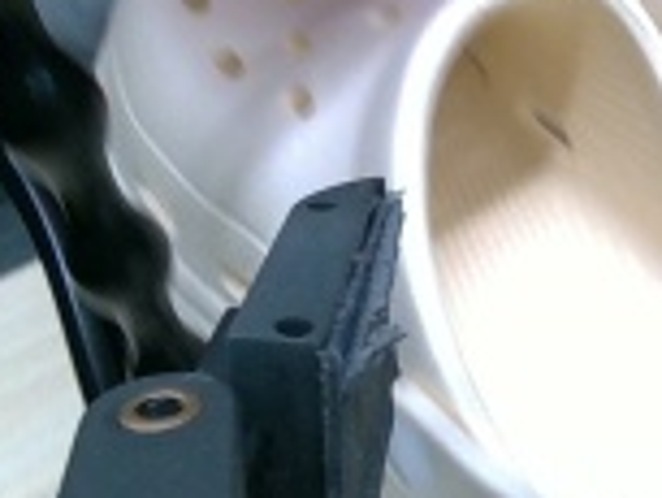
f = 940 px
Of the pair the spot at <296, 140> and the spot at <590, 205>, the one farther out is the spot at <590, 205>.
From the lens, the spot at <140, 171> is about 8.3 inches away.
The range from the camera to the spot at <460, 36> is 6.5 inches.
The estimated depth of the spot at <244, 127> from the camera is 7.6 inches.
The spot at <248, 32> appears at a camera distance of 8.3 inches.
In the real scene, the spot at <248, 32> and the spot at <140, 171> are separated by 1.5 inches, point to point.
The distance of the spot at <296, 140> from the spot at <93, 210> is about 1.8 inches.
